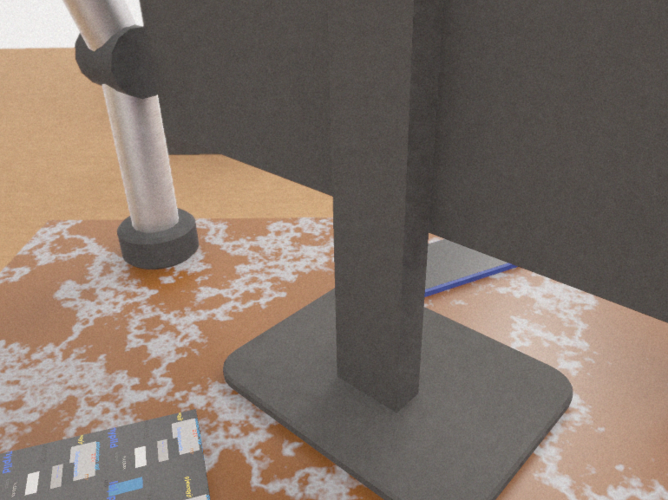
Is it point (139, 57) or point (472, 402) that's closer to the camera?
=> Point (472, 402)
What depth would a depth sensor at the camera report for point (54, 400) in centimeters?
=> About 44 cm
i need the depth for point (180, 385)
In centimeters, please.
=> About 46 cm
